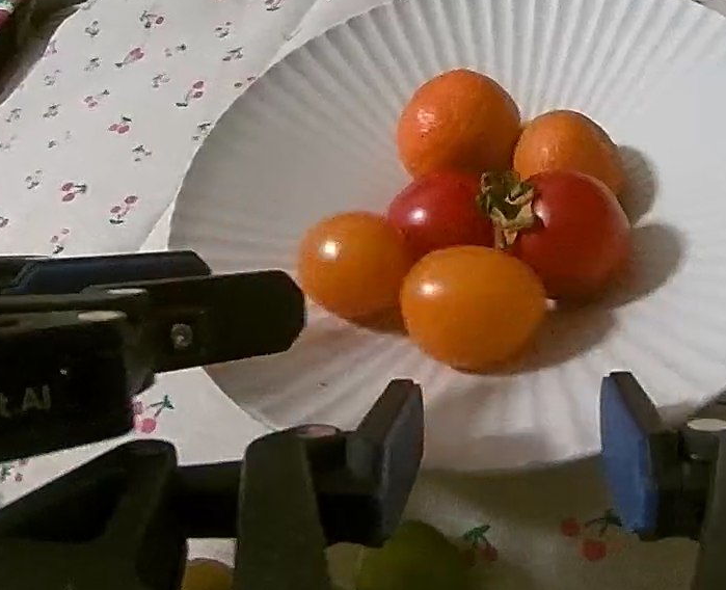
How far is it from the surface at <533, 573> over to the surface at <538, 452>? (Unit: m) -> 0.045 m.
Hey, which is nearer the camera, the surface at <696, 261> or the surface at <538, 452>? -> The surface at <538, 452>.
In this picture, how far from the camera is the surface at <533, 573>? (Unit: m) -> 0.191 m.
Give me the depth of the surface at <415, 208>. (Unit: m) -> 0.230 m.
